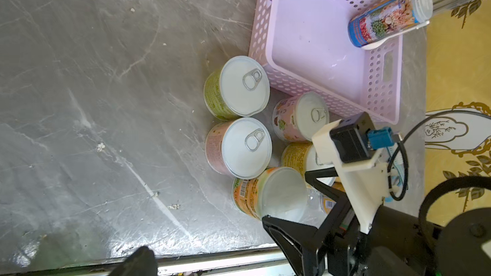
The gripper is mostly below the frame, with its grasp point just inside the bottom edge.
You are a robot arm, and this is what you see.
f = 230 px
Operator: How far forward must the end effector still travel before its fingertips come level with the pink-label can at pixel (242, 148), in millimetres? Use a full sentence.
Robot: Projected onto the approach axis, the distance from the fingertips to the pink-label can at pixel (242, 148) comes to 189 mm.
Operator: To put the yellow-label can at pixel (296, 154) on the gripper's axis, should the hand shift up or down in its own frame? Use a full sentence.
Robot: In the gripper frame, pointing straight at the yellow-label can at pixel (296, 154) requires the gripper to move down.
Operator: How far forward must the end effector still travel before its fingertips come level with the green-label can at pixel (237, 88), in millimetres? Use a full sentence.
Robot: Projected onto the approach axis, the distance from the fingertips to the green-label can at pixel (237, 88) comes to 222 mm.
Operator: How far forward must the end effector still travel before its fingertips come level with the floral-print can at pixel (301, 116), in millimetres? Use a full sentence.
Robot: Projected onto the approach axis, the distance from the fingertips to the floral-print can at pixel (301, 116) comes to 260 mm.
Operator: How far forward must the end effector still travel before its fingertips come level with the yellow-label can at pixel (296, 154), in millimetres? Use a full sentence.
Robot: Projected onto the approach axis, the distance from the fingertips to the yellow-label can at pixel (296, 154) comes to 252 mm.
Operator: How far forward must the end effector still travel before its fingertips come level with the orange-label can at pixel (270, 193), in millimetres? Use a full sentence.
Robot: Projected onto the approach axis, the distance from the fingertips to the orange-label can at pixel (270, 193) comes to 159 mm.
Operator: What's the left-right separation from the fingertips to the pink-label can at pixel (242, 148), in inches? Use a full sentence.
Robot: The lateral move that lines the hand up with the pink-label can at pixel (242, 148) is 0.8 in to the left.
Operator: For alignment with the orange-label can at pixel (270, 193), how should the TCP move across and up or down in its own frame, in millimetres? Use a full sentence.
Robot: The in-plane displacement from the gripper axis to the orange-label can at pixel (270, 193) amounts to 15 mm to the right and 104 mm down.
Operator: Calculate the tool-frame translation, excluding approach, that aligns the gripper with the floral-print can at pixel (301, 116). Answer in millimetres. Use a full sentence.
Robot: In the tool frame, pointing the fingers straight at the floral-print can at pixel (301, 116) calls for a shift of 66 mm to the right and 50 mm down.
